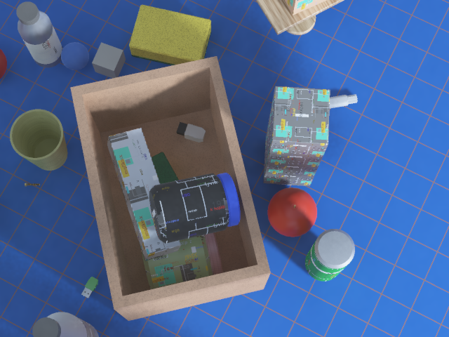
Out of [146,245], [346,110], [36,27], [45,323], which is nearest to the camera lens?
[45,323]

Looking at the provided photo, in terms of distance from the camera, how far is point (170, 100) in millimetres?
1191

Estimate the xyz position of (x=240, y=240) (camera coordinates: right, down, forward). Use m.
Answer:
(0.024, 0.106, 1.211)

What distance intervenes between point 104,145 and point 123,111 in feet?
0.279

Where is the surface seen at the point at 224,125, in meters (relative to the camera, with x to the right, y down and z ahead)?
(0.000, -0.057, 1.082)

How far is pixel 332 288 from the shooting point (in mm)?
1196

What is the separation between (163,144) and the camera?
1.249m

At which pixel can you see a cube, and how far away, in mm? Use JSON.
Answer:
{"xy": [109, 60], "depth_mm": 1248}

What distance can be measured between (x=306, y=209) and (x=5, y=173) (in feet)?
1.490

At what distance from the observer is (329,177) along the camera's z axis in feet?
4.068

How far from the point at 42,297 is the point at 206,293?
0.858 feet

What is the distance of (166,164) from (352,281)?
12.61 inches

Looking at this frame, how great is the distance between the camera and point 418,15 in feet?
4.301

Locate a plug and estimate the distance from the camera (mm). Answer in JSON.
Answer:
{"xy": [342, 100], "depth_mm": 1260}

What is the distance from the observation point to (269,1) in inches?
47.59

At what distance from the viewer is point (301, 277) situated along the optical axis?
1200 millimetres

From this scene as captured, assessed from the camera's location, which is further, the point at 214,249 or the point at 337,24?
the point at 337,24

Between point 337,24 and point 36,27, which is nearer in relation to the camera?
point 36,27

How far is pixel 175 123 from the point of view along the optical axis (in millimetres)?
1258
